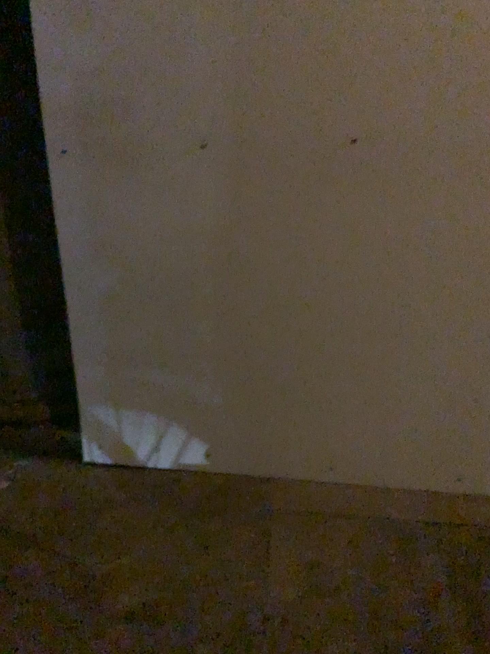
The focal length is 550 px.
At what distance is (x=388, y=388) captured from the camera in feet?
5.67

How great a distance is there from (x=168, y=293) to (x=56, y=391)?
0.64 meters

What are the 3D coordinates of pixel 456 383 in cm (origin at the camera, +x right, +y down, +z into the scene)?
(66, 20, 169)

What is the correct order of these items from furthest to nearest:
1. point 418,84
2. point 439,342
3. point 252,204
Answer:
point 439,342
point 252,204
point 418,84

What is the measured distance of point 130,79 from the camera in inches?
57.1

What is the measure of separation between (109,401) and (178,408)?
0.79 feet

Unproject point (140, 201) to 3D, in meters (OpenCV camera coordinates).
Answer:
(-0.30, -0.34, 1.58)

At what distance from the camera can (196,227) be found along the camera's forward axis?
159cm

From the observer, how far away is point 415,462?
1813 millimetres

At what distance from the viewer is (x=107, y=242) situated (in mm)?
1643

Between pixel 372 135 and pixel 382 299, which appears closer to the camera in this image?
pixel 372 135

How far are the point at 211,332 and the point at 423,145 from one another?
81 centimetres

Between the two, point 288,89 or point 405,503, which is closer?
point 288,89

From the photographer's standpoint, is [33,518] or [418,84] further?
[33,518]

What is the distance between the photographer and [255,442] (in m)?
1.86

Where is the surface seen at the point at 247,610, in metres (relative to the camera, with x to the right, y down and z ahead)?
(0.01, 0.74, 1.40)

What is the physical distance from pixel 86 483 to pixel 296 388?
2.55ft

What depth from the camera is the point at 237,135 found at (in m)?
1.48

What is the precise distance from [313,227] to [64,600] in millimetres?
1207

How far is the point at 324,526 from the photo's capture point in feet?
5.44

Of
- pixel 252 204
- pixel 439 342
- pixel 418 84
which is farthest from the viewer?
pixel 439 342

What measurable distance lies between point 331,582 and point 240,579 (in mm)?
247

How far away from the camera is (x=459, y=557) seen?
1556 mm
